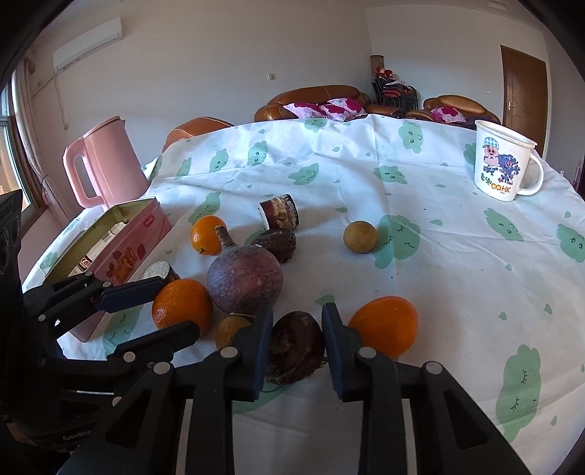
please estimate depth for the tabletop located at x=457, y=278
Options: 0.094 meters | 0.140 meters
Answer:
0.140 meters
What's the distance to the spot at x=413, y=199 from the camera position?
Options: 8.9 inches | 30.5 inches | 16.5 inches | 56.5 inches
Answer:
8.9 inches
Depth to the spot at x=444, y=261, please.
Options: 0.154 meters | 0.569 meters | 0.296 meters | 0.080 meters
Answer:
0.154 meters
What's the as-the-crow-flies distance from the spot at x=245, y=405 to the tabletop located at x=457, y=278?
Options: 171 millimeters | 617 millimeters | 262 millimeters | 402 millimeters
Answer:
171 millimeters
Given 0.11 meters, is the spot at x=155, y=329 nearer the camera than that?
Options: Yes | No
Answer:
No
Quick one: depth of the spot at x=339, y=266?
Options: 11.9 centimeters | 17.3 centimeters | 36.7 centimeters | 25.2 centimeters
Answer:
17.3 centimeters
